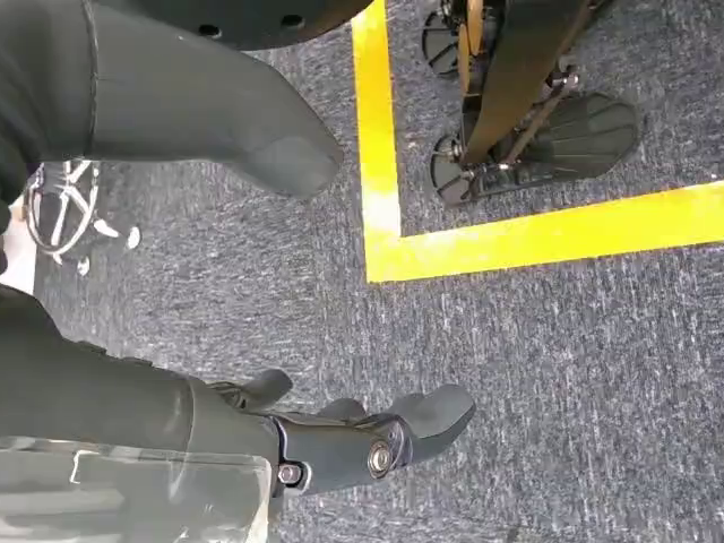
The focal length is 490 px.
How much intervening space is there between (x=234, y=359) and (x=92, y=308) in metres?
0.483

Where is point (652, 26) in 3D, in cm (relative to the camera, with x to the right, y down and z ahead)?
(33.8, -28.6, 58.2)

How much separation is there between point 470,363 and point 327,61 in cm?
55.1

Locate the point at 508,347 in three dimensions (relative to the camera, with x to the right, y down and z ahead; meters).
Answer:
(0.187, 0.098, 0.635)

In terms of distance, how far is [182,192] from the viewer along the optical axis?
3.275 ft

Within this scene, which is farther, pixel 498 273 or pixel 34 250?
pixel 34 250

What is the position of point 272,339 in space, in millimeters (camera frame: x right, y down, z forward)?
(-156, 119, 843)

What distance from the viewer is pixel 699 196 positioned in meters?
0.543

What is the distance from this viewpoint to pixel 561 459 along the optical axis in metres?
0.588

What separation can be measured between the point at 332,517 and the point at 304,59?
76.4cm

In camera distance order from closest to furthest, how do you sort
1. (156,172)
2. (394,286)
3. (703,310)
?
1. (703,310)
2. (394,286)
3. (156,172)

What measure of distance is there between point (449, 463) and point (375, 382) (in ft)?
0.499

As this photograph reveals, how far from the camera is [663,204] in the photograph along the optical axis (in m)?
0.560

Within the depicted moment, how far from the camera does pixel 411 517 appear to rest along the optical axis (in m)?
0.679

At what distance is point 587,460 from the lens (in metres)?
0.574

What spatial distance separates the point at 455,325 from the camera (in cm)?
67.5

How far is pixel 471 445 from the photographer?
2.122ft

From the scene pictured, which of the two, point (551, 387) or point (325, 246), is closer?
point (551, 387)

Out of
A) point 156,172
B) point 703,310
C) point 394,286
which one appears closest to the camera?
point 703,310

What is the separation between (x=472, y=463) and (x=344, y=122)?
550mm

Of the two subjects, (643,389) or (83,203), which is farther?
(83,203)

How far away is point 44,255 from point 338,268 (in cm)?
94.4

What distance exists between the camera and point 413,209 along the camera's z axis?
2.377 ft
